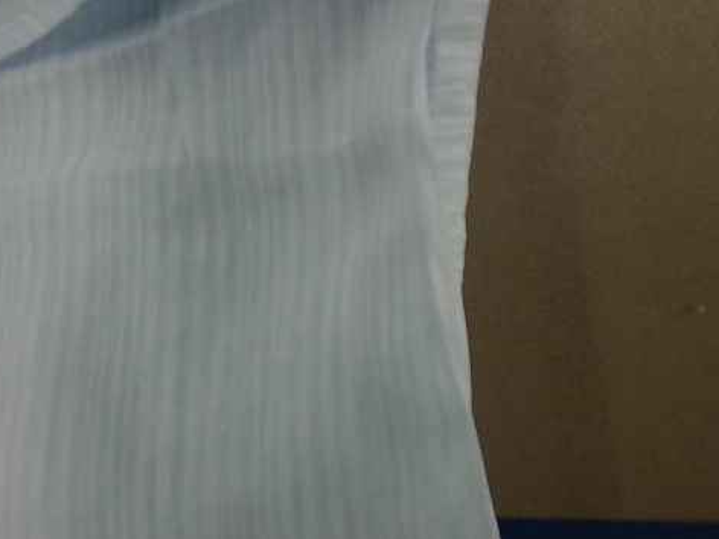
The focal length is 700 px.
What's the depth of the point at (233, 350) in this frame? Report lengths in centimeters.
16.8cm
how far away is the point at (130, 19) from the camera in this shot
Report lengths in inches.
7.1in
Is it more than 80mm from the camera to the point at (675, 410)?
yep
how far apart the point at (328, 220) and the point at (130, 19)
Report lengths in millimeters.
74mm
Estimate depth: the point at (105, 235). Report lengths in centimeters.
17.7cm
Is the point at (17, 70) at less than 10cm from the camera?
nope
